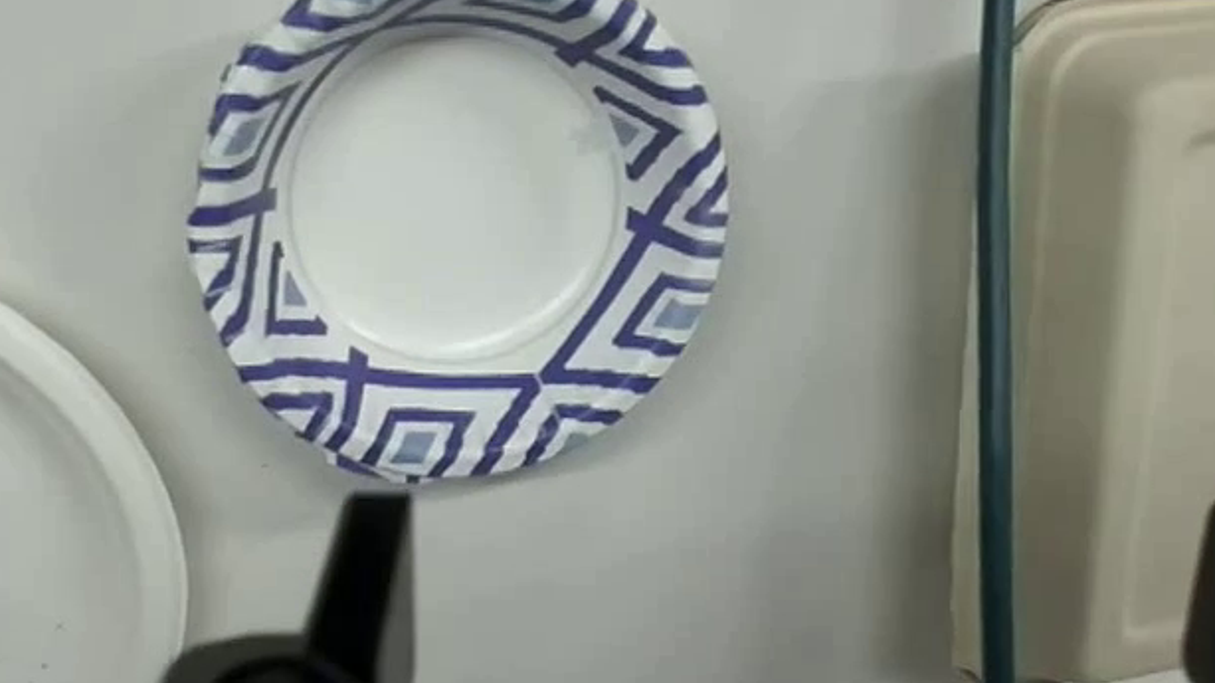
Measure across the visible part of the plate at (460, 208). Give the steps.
Physical span: about 14.9 cm
Opposite edges: (217, 327), (702, 85)
Apparent span = sqrt((702 - 217)^2 + (327 - 85)^2) = 542 px
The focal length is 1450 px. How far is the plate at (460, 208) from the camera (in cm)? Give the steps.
Depth = focal length * physical span / apparent span = 1450 * 14.9 / 542 = 39.9 cm
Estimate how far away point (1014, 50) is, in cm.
40.6
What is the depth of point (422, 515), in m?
0.470
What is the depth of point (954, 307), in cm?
48.2
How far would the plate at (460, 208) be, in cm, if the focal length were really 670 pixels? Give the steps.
Depth = focal length * physical span / apparent span = 670 * 14.9 / 542 = 18.4 cm
